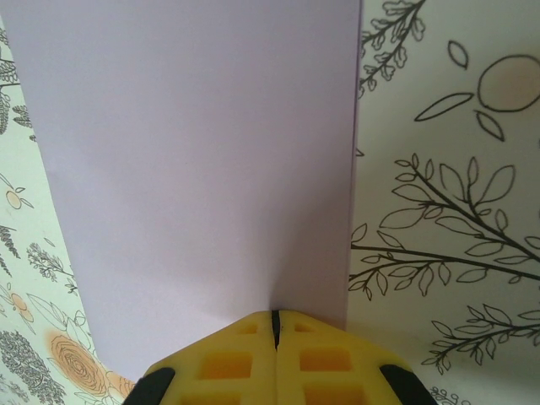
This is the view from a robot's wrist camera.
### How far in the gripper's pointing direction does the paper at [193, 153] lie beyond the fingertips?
Approx. 1.1 cm.

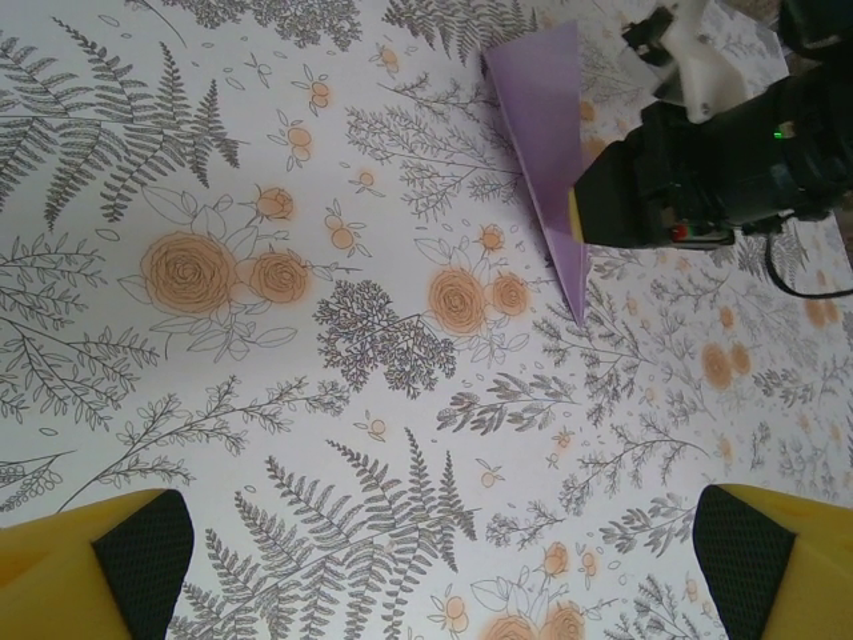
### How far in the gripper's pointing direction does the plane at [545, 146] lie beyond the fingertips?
Approx. 31.5 cm.

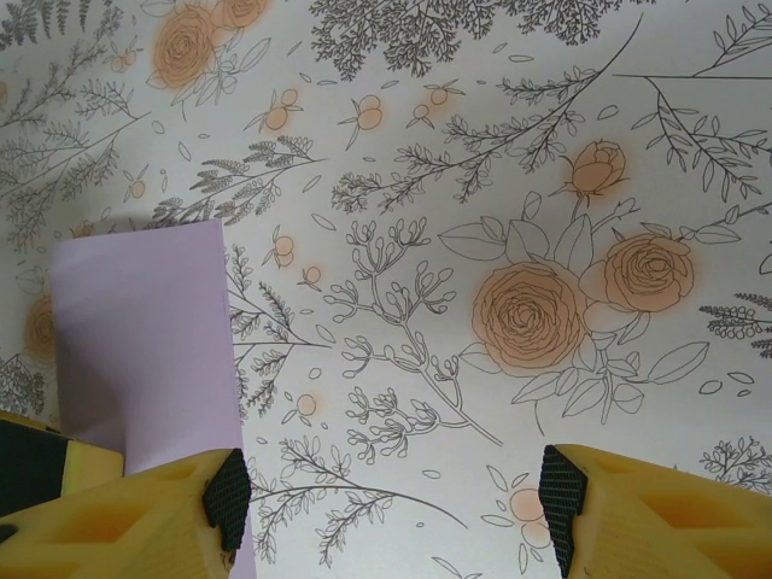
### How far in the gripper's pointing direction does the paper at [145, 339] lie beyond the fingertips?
Approx. 13.4 cm.

